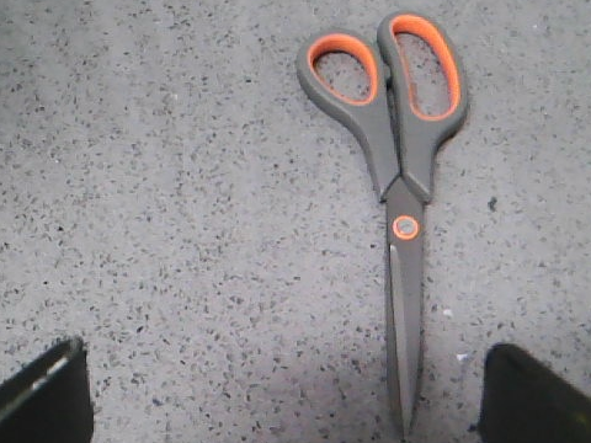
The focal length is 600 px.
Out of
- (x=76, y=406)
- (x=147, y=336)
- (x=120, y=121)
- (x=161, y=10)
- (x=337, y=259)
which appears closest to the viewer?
(x=76, y=406)

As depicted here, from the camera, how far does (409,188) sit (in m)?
0.260

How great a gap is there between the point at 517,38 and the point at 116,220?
0.727 feet

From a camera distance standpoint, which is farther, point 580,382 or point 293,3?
point 293,3

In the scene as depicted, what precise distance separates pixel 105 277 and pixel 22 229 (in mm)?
41

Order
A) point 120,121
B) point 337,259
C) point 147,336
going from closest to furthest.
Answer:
1. point 147,336
2. point 337,259
3. point 120,121

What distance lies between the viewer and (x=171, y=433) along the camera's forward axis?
0.216 m

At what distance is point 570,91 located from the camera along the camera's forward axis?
301 millimetres

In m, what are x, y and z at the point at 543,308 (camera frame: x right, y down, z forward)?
(0.101, 0.035, 0.247)

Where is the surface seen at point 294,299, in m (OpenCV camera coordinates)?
(0.000, 0.031, 0.242)

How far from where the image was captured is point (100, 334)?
0.758 ft

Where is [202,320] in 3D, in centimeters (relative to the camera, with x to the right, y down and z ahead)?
(-3.6, 3.9, 23.6)

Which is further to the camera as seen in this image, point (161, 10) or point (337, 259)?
point (161, 10)

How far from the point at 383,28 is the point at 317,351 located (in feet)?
0.542

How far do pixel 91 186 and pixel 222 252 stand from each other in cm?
6.5

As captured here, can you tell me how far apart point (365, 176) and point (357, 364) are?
0.280 feet

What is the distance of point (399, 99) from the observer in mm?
281

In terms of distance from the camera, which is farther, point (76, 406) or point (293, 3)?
point (293, 3)

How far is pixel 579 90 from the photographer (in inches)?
11.87

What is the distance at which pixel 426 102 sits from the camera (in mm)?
293

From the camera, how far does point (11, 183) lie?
0.846 ft

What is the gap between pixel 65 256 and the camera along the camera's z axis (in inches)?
9.63

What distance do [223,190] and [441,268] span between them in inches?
3.90
